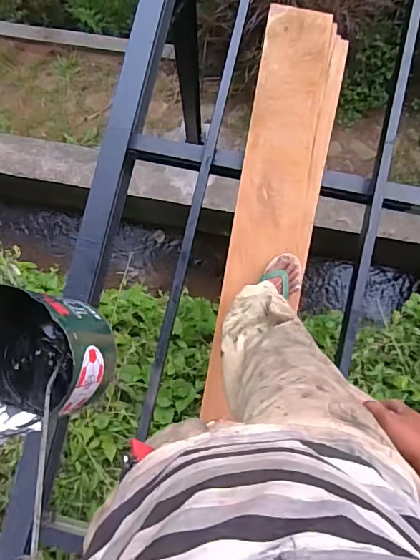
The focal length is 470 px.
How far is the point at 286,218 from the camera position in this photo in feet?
4.550

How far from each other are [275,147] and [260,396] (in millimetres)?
887

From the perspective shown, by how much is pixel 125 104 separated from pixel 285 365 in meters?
1.021

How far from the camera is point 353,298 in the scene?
1352mm

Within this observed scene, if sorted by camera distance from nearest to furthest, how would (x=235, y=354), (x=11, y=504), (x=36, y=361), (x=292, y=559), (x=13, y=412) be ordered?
(x=292, y=559) < (x=13, y=412) < (x=36, y=361) < (x=235, y=354) < (x=11, y=504)

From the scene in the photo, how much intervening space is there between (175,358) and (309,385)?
1.108 meters

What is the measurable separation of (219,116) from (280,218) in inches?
14.24

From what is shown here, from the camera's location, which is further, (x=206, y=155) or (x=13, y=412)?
(x=206, y=155)

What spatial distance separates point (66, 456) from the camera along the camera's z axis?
1.575m

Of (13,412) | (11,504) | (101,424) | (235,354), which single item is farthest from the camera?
(101,424)

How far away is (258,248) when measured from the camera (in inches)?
54.38

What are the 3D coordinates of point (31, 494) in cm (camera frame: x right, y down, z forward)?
(-50.5, 60.6, 132.0)

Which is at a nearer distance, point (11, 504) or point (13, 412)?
point (13, 412)

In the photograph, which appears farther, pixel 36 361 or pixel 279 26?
pixel 279 26

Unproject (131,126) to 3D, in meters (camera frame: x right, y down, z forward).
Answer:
(-0.246, -0.477, 1.451)

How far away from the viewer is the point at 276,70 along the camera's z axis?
1.428m

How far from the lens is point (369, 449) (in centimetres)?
55.7

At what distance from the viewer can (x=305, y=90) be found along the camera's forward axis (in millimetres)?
1423

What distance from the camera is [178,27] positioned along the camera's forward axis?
2.145 m

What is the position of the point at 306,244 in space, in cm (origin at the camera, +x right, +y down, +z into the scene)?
(27.7, -10.3, 140.1)

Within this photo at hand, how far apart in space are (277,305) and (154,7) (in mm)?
1078

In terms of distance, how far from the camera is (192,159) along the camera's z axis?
1.457 metres

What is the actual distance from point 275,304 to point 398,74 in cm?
85.2
